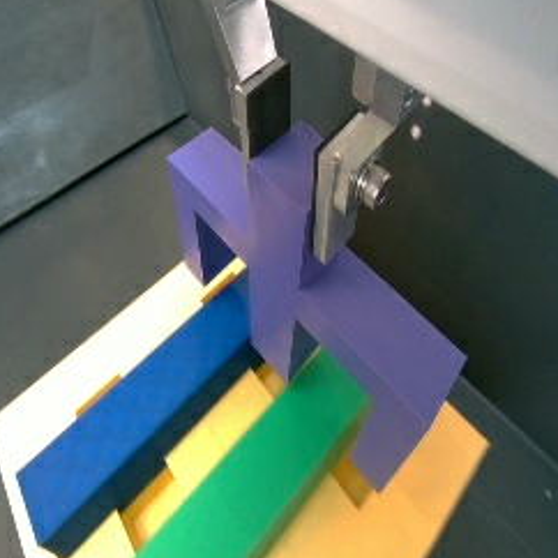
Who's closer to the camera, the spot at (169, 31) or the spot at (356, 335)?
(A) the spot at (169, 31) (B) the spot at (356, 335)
B
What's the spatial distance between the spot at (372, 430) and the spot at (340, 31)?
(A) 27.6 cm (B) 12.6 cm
B
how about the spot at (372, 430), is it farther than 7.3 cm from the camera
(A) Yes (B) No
A
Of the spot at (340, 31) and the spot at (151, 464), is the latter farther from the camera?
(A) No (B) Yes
B
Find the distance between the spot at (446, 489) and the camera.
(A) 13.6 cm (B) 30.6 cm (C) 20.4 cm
C
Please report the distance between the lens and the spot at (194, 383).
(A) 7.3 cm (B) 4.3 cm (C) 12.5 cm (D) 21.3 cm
D
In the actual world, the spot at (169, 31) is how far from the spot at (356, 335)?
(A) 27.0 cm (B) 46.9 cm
B
